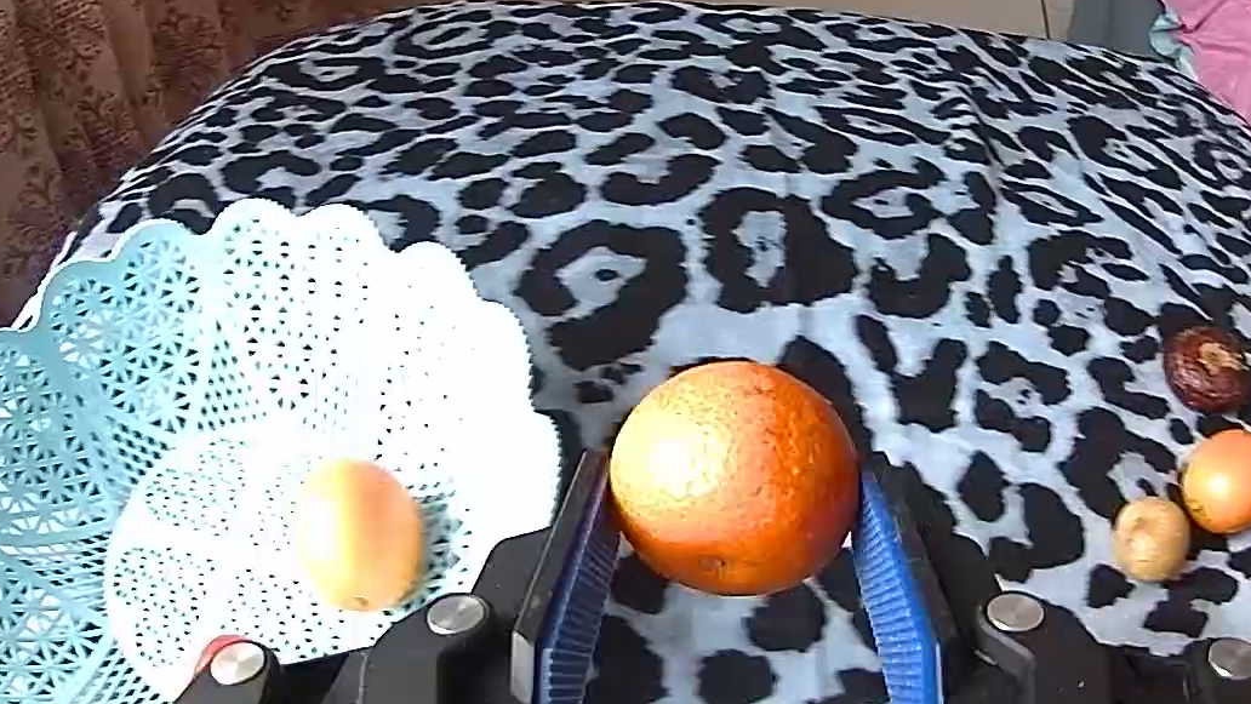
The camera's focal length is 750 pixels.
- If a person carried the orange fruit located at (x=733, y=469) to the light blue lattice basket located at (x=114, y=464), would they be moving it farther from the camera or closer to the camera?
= farther
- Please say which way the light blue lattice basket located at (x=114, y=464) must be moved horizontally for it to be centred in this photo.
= right
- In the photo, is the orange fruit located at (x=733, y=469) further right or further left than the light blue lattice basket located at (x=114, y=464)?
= right
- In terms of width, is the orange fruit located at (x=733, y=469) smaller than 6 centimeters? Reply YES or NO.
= YES.
